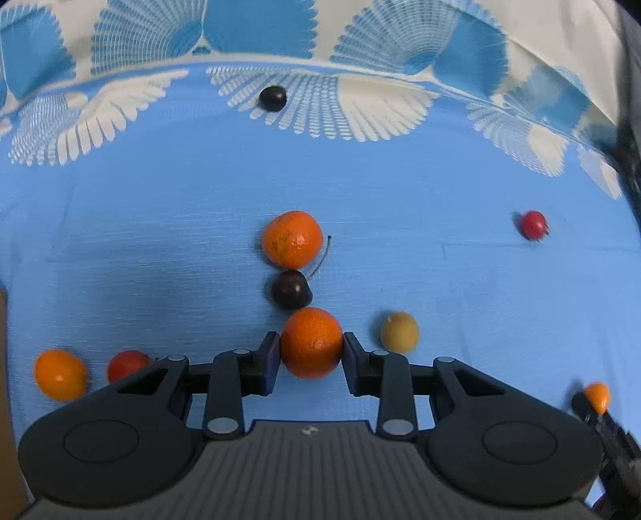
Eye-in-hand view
What's the camera's distance to the small orange at 311,334? 13.7 cm.
For this image, determine the depth of the yellow fruit at 400,332. 18.0 cm.
Need the closer of the dark cherry at 291,289 and the red tomato at 534,225 to the camera. The dark cherry.
What's the length of the vector from the blue cloth at 160,240 to the yellow fruit at 400,332? 17.4 cm.
What distance is the blue cloth at 160,240 from the camera at? 19.1 cm.
Is the spot at 323,273 in excess of 50 cm from the lens? Nope.
Need the farther of the red fruit at 127,365 and the spot at 517,167 from the camera. The spot at 517,167.
closer one? the spot at 219,344 / the spot at 144,109 The spot at 219,344.
